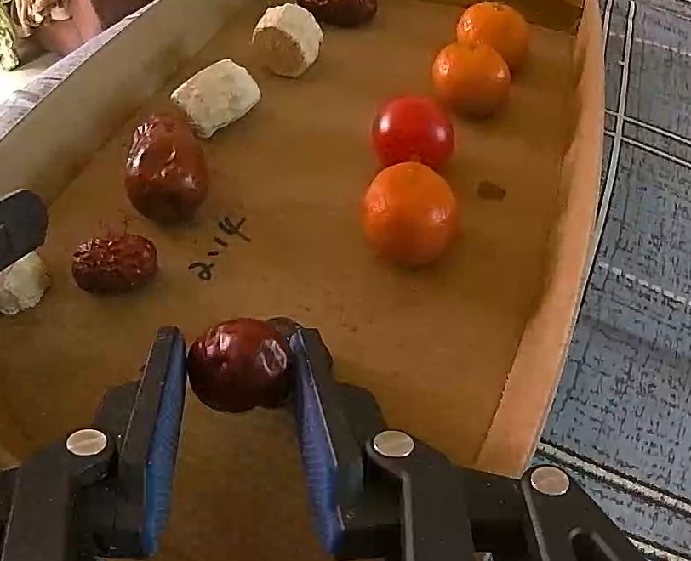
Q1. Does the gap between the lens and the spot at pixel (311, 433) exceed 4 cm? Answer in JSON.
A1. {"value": true}

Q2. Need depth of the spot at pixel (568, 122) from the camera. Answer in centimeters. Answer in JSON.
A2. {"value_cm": 20.4}

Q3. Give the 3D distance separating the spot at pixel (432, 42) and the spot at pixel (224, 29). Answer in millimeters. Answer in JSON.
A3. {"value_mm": 118}

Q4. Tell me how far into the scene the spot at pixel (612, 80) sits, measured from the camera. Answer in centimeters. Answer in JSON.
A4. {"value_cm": 22.5}

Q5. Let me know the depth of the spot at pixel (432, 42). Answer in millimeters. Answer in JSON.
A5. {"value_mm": 240}

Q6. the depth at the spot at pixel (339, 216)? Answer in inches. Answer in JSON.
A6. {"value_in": 7.2}

